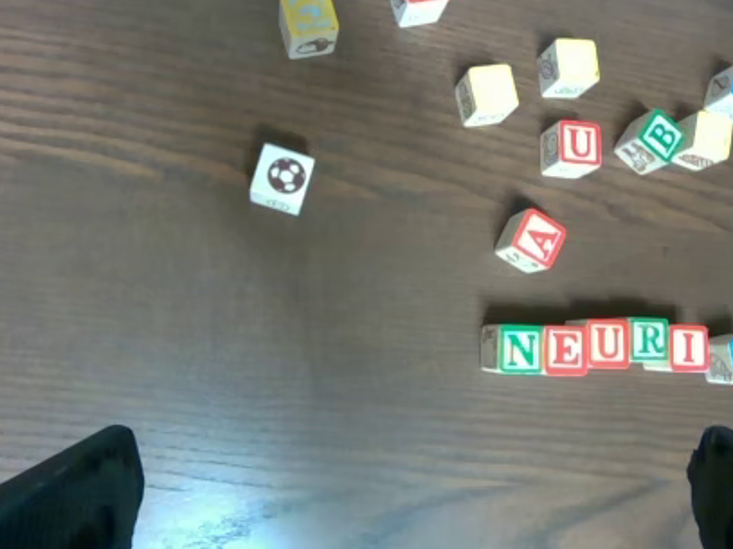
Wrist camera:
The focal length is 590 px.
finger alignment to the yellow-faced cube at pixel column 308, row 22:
6 cm left and 4 cm up
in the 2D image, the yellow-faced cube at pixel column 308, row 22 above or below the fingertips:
above
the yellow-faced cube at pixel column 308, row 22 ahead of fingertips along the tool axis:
31 cm
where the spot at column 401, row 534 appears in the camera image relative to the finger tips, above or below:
below
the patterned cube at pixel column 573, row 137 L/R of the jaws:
right
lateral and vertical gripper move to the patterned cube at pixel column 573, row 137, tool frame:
11 cm right and 3 cm down
